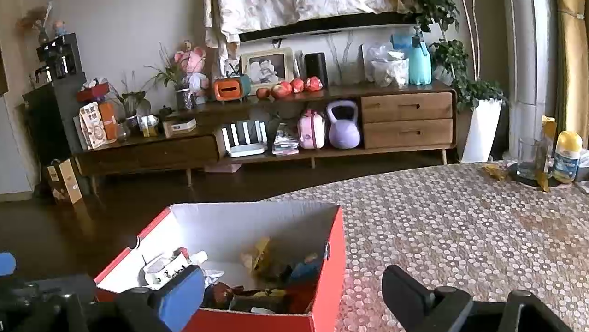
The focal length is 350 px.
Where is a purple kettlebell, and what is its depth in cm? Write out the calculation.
Position in the image: (344, 135)
Opposite edges: (341, 100), (345, 148)
Apparent size = √((345 - 341)² + (148 - 100)²) = 48 px
Actual size ≈ 26.5 cm
Distance from the camera = focal length · actual size / apparent size = 350 · 26.5 / 48 = 193.2 cm
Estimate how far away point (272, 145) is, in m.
2.043
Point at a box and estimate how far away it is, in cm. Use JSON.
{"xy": [62, 181], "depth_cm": 210.4}
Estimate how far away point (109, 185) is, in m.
2.388
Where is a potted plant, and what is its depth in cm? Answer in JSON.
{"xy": [480, 100], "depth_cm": 158.2}
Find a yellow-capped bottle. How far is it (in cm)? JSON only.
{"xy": [567, 154], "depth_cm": 56.2}
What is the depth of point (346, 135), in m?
1.827
